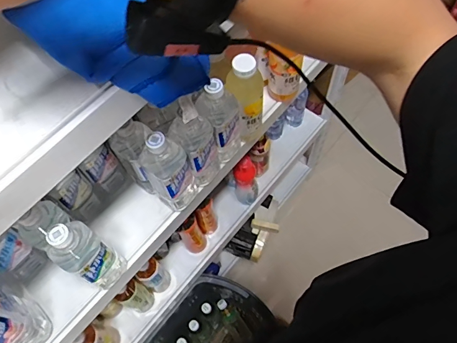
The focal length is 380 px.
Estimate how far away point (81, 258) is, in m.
0.55
